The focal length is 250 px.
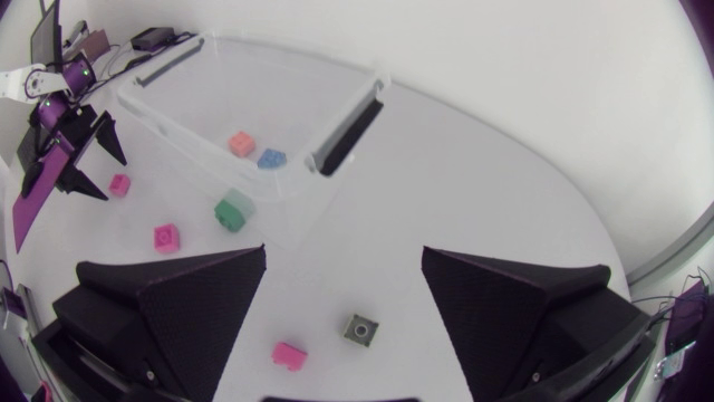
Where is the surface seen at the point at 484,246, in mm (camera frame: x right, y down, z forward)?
(201, 85, 326)

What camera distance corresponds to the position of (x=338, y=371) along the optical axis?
0.222m

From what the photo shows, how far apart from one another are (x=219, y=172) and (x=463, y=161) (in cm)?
39.6

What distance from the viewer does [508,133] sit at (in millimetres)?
494

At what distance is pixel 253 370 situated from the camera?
0.689 ft

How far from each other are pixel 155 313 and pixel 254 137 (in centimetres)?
39.2

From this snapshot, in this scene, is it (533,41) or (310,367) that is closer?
(310,367)

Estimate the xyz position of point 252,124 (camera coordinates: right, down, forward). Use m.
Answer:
(-0.166, -0.112, 0.416)

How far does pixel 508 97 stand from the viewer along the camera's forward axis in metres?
0.437

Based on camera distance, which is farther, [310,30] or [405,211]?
[310,30]

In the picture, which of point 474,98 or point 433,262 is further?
point 474,98

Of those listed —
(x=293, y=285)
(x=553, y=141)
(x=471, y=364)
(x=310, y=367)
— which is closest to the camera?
(x=471, y=364)

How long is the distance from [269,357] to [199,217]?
0.680ft

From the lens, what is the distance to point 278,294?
10.49 inches

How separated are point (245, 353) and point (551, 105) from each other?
2.203 ft

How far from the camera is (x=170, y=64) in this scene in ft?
0.825

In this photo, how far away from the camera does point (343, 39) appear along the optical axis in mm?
524

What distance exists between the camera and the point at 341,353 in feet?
0.769

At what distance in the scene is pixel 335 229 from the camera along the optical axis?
0.322 meters

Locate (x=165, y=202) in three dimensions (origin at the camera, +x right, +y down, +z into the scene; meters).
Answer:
(-0.274, 0.022, 0.313)

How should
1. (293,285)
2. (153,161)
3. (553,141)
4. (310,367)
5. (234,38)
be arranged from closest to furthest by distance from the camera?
(310,367)
(293,285)
(234,38)
(153,161)
(553,141)

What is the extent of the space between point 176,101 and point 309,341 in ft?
1.175

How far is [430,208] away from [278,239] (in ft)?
0.704
